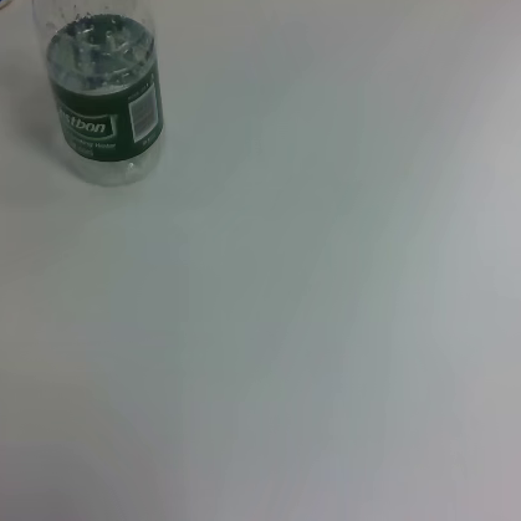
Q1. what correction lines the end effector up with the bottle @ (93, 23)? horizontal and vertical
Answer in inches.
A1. left: 2.9 inches and up: 1.0 inches

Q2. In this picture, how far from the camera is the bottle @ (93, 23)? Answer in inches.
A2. 14.2 inches

